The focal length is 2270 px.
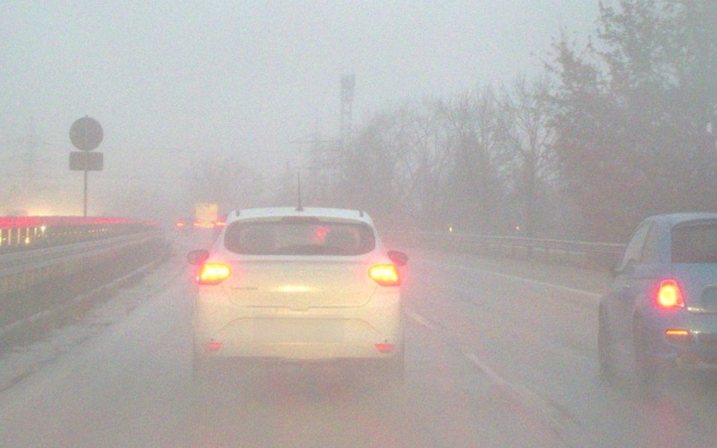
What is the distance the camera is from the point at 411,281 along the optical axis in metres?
17.2

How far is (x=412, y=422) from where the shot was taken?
56.1 ft

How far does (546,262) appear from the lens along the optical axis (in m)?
18.1

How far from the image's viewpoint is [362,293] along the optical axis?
17.1 metres

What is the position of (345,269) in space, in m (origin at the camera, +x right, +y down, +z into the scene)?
(-0.10, 0.34, 17.14)

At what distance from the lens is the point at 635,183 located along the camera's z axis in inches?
710

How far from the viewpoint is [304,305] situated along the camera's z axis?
56.1 feet

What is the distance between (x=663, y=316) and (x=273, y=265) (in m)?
3.25

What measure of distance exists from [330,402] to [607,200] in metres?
2.90

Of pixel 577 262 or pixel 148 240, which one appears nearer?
pixel 148 240

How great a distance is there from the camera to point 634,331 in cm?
1810

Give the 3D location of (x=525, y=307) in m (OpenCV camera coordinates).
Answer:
(1.33, 0.66, 18.09)

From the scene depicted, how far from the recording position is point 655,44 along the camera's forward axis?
18.0 meters

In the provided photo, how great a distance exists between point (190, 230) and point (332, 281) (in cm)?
114

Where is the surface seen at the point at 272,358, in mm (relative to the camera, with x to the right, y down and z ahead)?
(-648, 1007, 17065)

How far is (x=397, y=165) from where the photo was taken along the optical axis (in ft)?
56.2

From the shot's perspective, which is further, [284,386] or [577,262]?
[577,262]

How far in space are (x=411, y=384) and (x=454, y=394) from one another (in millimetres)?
346

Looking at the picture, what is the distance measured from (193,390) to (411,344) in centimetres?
167

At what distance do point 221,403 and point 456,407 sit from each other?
1.76 m
